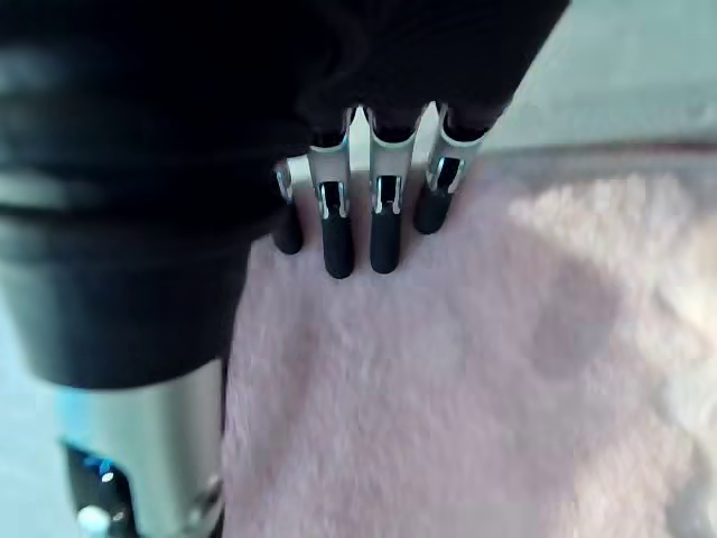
* **closer one (the surface at (639, 36), the surface at (86, 495)):** the surface at (86, 495)
* **spatial distance the towel at (472, 392) to the surface at (530, 285):** 5.2 cm
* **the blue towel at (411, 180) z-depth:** blue towel not visible
* **the surface at (397, 215)–the surface at (59, 344) distance:** 10.6 cm
